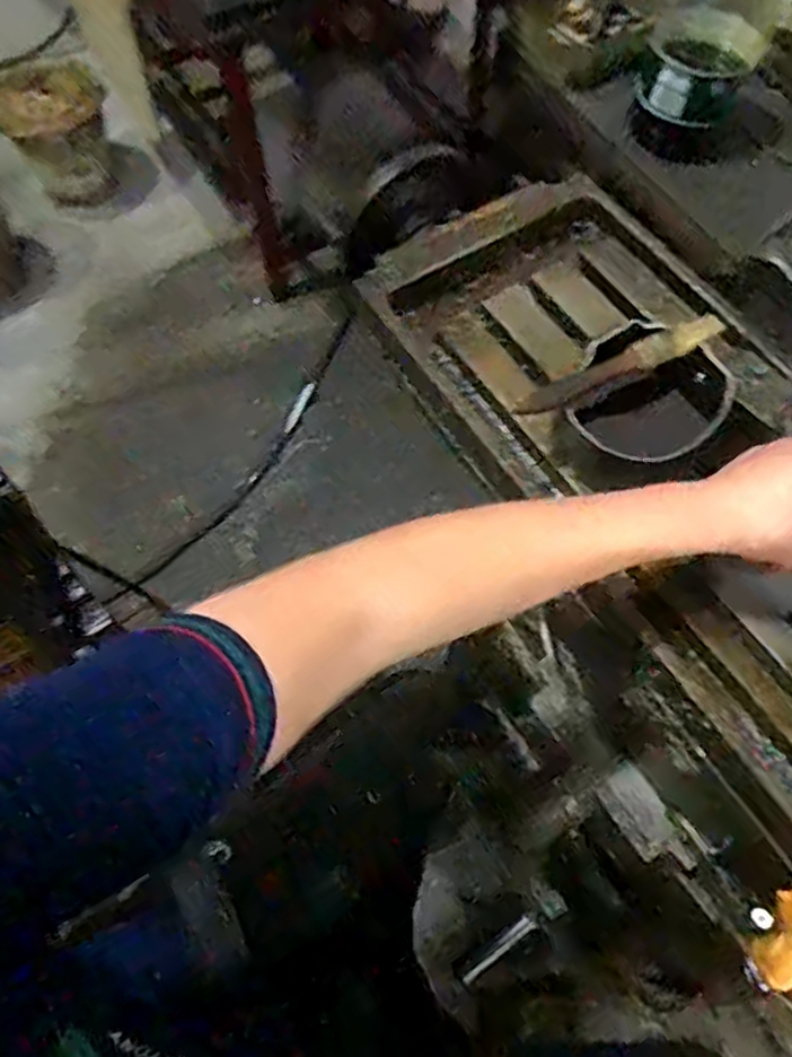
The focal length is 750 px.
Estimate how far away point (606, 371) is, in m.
0.485
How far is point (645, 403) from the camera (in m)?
0.479
